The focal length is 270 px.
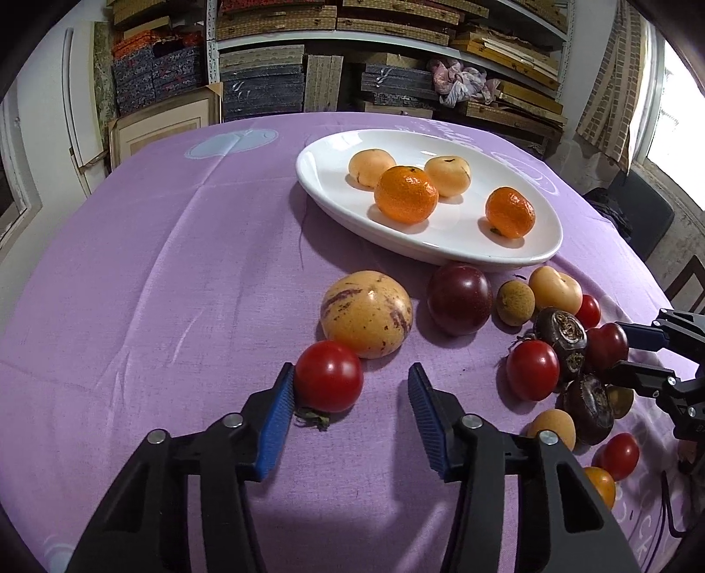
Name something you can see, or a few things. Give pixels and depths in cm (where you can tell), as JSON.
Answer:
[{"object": "white oval plate", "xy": [534, 253]}, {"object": "red tomato", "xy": [327, 376], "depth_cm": 10.4}, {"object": "striped yellow melon", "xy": [366, 314], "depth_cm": 12.0}, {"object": "dark red plum", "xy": [605, 344]}]

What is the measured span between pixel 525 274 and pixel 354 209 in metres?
0.153

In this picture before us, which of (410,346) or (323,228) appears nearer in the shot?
(410,346)

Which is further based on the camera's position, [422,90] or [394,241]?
[422,90]

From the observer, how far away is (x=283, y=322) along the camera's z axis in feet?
0.491

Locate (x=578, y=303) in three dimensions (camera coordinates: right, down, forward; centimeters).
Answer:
(16.1, 0.3, 14.4)

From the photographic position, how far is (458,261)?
147mm

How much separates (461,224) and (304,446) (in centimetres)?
20.6

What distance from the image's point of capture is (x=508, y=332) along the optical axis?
0.157 m

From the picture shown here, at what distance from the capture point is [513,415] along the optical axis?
0.396 feet

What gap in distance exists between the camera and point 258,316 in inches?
5.95

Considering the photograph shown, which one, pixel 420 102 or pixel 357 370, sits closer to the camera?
pixel 357 370

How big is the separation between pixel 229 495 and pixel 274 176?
11.60 inches

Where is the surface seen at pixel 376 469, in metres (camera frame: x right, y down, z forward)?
(0.010, 0.075, 0.103)

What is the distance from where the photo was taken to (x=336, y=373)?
0.344 ft

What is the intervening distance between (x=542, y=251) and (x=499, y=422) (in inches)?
5.21

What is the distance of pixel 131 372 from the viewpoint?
11.6 cm

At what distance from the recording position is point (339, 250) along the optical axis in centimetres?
19.4
